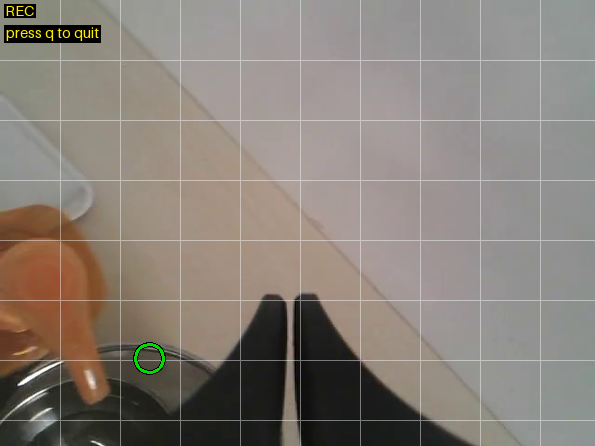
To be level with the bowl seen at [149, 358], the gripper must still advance 19.3 centimetres.
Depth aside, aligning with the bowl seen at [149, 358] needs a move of 11.1 centimetres to the left and 16.5 centimetres down.
